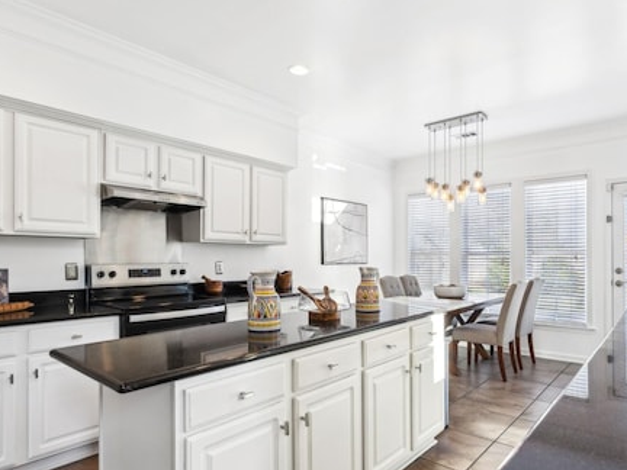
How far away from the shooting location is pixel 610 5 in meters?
2.50

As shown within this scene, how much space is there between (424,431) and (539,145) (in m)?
3.97

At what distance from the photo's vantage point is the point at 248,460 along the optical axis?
58.0 inches

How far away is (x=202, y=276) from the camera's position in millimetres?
3959

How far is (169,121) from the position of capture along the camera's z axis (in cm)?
342

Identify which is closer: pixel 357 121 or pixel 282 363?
pixel 282 363

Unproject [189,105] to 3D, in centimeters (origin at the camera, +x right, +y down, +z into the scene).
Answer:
(-100, -104, 357)

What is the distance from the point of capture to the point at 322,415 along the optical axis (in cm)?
175

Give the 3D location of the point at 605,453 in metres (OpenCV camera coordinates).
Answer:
(0.52, 0.39, 0.71)

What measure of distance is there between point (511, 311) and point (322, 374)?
2.89 meters

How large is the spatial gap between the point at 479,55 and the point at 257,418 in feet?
9.70

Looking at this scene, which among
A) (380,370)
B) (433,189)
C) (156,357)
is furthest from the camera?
(433,189)

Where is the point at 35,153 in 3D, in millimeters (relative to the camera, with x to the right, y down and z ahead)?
(-1719, -501, 2777)

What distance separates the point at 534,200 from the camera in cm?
503

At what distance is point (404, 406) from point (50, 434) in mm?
2034

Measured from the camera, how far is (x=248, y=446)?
148 centimetres

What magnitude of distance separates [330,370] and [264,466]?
0.46 m

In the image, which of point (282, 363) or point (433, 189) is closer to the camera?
point (282, 363)

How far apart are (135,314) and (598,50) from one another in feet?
12.2

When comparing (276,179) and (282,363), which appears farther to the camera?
(276,179)

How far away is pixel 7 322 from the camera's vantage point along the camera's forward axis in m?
2.33

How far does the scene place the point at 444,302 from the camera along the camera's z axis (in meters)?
4.03

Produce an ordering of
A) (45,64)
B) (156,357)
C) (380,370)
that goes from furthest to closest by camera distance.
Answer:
(45,64) > (380,370) > (156,357)
